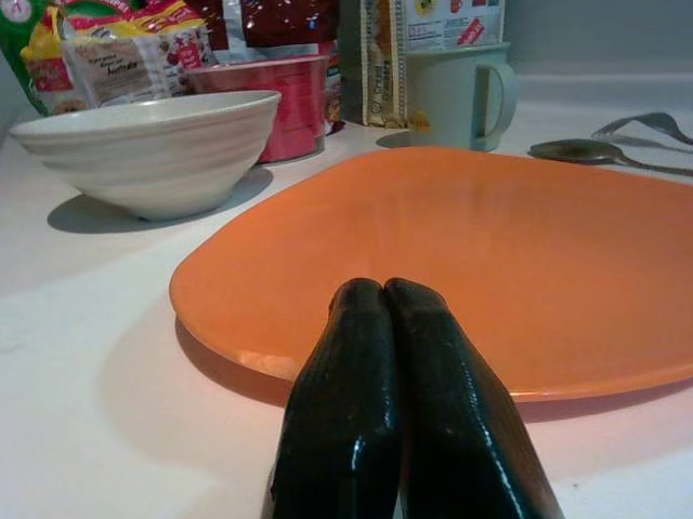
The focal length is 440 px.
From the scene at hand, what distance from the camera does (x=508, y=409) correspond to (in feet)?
0.211

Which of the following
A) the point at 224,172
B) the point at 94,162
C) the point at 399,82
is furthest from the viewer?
the point at 399,82

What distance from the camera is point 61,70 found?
0.360 meters

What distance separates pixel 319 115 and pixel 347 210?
0.194m

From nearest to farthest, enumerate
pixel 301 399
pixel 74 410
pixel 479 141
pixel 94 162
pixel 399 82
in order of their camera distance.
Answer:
pixel 301 399
pixel 74 410
pixel 94 162
pixel 479 141
pixel 399 82

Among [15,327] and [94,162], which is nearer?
[15,327]

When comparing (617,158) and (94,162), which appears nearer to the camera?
(94,162)

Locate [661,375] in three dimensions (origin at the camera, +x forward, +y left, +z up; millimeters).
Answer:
(116, -84, -31)

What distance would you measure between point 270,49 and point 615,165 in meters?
0.357

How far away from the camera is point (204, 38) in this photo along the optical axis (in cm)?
43.8

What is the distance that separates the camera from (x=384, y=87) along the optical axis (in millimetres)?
494

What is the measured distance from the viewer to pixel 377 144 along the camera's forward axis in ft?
1.459

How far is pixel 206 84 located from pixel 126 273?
225mm

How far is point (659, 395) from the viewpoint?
0.373 feet

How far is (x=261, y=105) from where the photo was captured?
0.880 ft

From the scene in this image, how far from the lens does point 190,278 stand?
0.606 feet

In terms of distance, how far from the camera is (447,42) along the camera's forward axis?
0.471 m

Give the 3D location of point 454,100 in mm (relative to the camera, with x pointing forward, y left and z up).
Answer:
(345, -83, 128)

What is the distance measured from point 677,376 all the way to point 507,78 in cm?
26.8

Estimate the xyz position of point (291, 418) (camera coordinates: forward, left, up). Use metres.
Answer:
(0.062, 0.008, -0.023)

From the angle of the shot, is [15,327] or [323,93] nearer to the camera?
[15,327]

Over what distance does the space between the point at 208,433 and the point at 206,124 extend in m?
0.177

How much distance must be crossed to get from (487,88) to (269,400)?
302 mm
